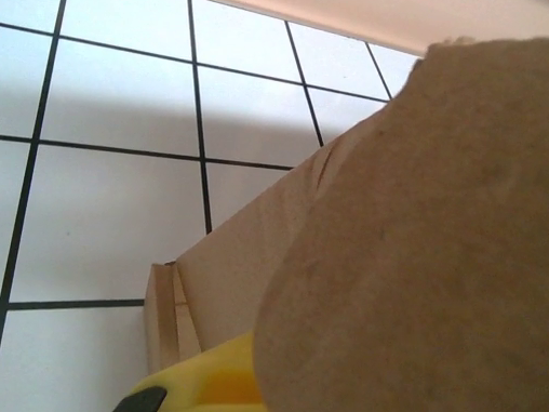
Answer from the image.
- what is distance of point [124, 267] to the camera
Answer in inches. Format: JSON
- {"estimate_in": 9.2}
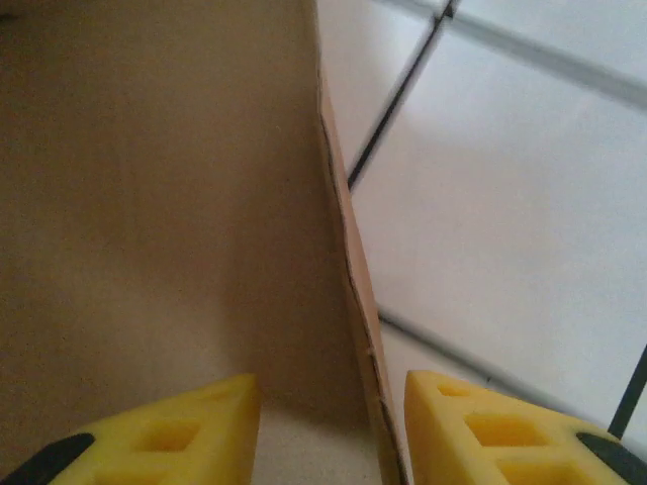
- what is distance of point [150, 222] to the camera
Answer in inches. Format: JSON
- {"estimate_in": 5.2}
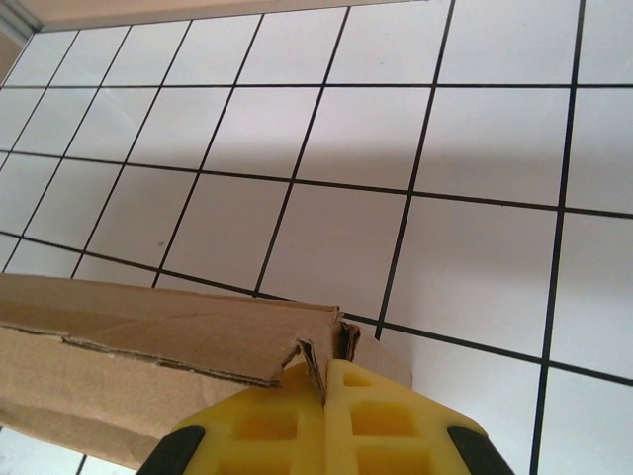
- what is distance of point [235, 106] to the camera
Answer in inches. Format: JSON
- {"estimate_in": 15.2}
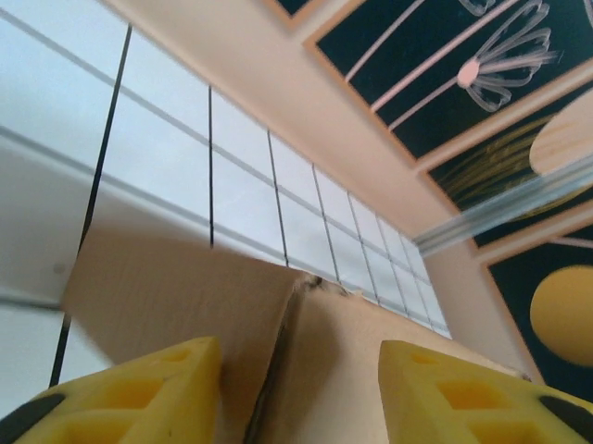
- what is distance of point [301, 221] to the camera
Answer in inches. Format: JSON
- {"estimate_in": 17.8}
